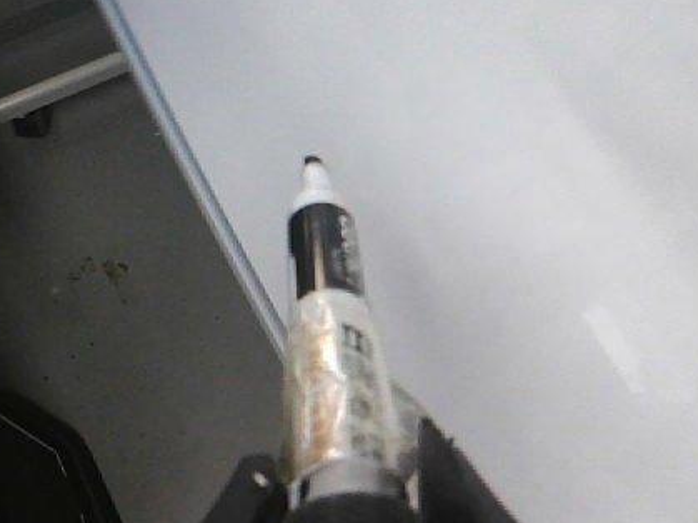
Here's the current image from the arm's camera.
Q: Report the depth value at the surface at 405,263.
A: Around 35.5 centimeters.
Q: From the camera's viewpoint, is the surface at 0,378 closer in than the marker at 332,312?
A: no
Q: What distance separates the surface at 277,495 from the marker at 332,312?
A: About 5.3 centimeters.
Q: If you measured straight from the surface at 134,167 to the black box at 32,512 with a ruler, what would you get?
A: Estimated: 48.8 centimeters.
